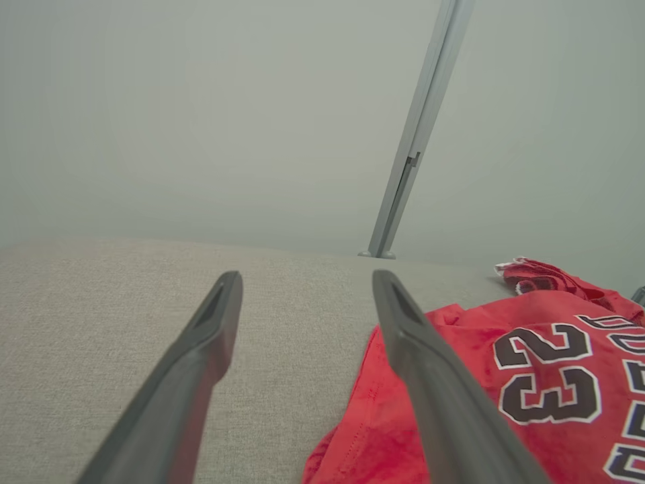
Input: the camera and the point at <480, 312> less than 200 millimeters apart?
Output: no
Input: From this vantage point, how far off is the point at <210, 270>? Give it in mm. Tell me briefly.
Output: The point at <210, 270> sits 402 millimeters from the camera.
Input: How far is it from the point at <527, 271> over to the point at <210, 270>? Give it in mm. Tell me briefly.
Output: The point at <210, 270> lies at a distance from the point at <527, 271> of about 452 millimeters.
